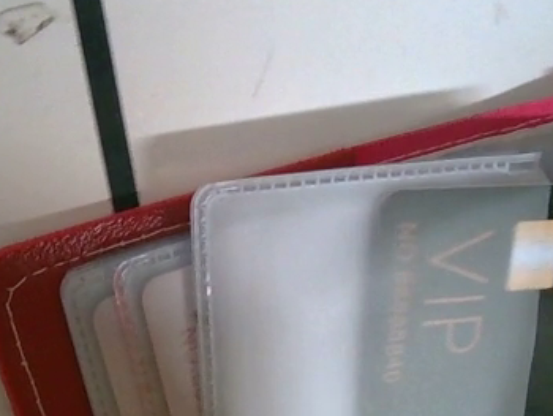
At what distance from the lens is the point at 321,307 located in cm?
9.0

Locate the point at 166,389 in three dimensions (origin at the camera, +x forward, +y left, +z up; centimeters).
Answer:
(8.5, 1.5, -2.5)

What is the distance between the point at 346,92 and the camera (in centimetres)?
9.9

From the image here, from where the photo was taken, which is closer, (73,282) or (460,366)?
(73,282)

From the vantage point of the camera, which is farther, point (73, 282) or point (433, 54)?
point (433, 54)

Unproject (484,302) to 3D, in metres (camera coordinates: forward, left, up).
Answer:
(0.098, -0.032, -0.015)

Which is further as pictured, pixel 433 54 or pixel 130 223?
pixel 433 54

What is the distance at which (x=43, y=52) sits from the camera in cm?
7.8

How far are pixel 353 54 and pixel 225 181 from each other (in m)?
0.028

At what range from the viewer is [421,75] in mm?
105

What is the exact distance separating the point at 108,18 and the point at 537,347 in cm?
8.2

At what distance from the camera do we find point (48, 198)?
0.080 metres

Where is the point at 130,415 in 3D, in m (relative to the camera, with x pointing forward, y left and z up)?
(0.084, 0.020, -0.029)

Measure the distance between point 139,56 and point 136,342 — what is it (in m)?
0.038

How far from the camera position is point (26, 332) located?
0.078 metres

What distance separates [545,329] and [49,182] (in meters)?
0.080

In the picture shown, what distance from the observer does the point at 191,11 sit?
86 mm

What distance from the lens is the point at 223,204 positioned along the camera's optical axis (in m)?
0.082

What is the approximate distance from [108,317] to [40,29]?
0.122 ft

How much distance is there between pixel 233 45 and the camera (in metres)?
0.090
